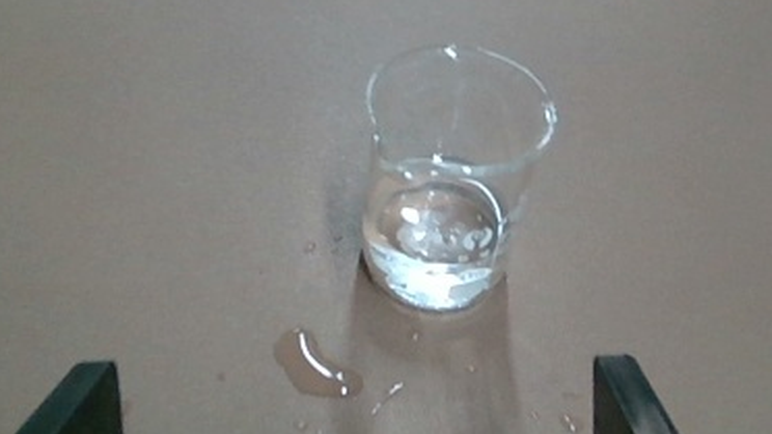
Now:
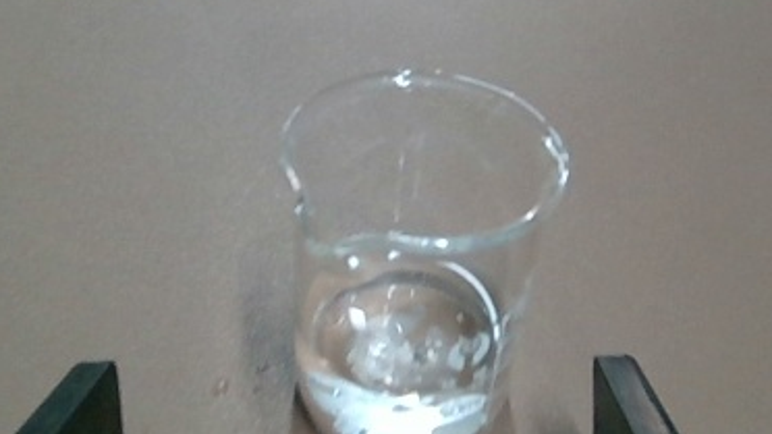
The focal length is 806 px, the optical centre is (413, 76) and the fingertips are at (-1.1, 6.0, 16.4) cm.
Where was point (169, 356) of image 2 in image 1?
[274, 224]
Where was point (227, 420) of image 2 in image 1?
[313, 269]
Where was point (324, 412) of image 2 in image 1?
[379, 270]
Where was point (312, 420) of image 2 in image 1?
[370, 274]
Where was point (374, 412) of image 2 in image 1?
[413, 273]
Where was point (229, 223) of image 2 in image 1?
[317, 134]
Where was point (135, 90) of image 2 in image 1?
[245, 22]
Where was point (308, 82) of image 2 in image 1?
[381, 25]
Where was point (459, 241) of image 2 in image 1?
[479, 169]
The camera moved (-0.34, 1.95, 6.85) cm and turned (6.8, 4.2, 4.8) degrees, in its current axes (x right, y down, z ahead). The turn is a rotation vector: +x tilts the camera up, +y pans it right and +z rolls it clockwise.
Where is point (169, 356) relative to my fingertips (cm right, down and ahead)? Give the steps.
Same point in image 1: (274, 224)
Lens distortion: small
With the camera's turn undone = (274, 224) rotated by (-6.8, -4.2, -4.8) degrees = (225, 343)
Shift in x = 225 - 169 = 56 px
Pixels from centre = 225 - 413 = -188 px
Depth = (focal length * move right - pixels from centre * move ahead) / shift = (806 * (-0.34) - (-188) * 6.85) / 56 = (-274.04 - (-1287.8)) / 56 = 1013.76 / 56 = 18.1 cm
Right of the camera = (x - centre x) * depth / focal length = (169 - 413) * 18.1 / 806 = -5.5 cm
Down from the camera = (y - centre y) * depth / focal length = (356 - 76) * 18.1 / 806 = 6.3 cm
From the fingertips = (right, down, depth) - fingertips = (-5.5, 6.3, 18.1) - (-1.1, 6.0, 16.4) = (-4.4, 0.3, 1.7) cm
If I closed now, would that point be between the fingertips? no
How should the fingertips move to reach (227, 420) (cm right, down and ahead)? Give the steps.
Same point in image 1: (313, 269)
Lens distortion: small
With the camera's turn undone = (313, 269) rotated by (-6.8, -4.2, -4.8) degrees = (269, 387)
Shift in x = 269 - 227 = 42 px
Pixels from centre = 269 - 413 = -144 px
Depth = (focal length * move right - pixels from centre * move ahead) / shift = (806 * (-0.34) - (-144) * 6.85) / 42 = (-274.04 - (-986.4)) / 42 = 712.36 / 42 = 17.0 cm
Right of the camera = (x - centre x) * depth / focal length = (227 - 413) * 17.0 / 806 = -3.9 cm
Down from the camera = (y - centre y) * depth / focal length = (420 - 76) * 17.0 / 806 = 7.3 cm
From the fingertips = (right, down, depth) - fingertips = (-3.9, 7.3, 17.0) - (-1.1, 6.0, 16.4) = (-2.8, 1.3, 0.6) cm
If I closed now, would that point be between the fingertips? maybe
